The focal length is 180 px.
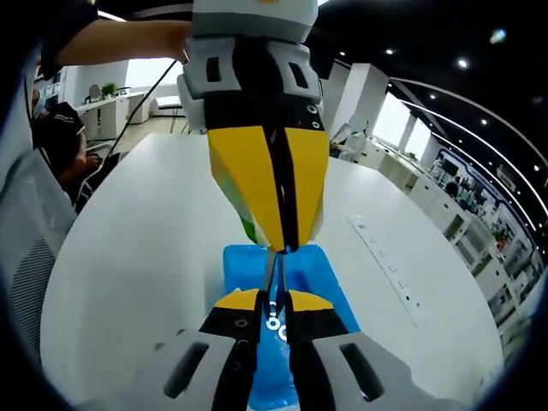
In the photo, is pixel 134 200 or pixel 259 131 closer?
pixel 259 131

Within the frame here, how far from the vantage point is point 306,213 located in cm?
6.6

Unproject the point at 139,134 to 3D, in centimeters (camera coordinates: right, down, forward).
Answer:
(-235.3, -128.3, 227.0)

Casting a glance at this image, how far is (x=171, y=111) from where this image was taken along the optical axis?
3243 millimetres

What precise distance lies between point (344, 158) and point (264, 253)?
2.160m

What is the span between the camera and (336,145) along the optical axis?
2038 millimetres

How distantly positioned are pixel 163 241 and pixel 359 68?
4.624 metres

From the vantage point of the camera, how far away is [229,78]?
0.065 m

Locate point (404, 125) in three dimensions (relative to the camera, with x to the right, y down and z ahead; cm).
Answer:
(398.6, -258.7, 409.3)

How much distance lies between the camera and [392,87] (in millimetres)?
3314

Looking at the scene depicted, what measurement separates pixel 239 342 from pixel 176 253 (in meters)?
0.199

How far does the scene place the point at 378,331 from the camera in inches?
7.34

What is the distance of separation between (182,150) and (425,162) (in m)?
6.565

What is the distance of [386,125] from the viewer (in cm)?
402.4

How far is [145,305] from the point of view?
143mm

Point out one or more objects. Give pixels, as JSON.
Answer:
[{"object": "tweezers", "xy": [270, 276]}]

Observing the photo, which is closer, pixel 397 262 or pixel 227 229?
pixel 227 229

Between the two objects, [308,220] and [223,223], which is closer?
[308,220]
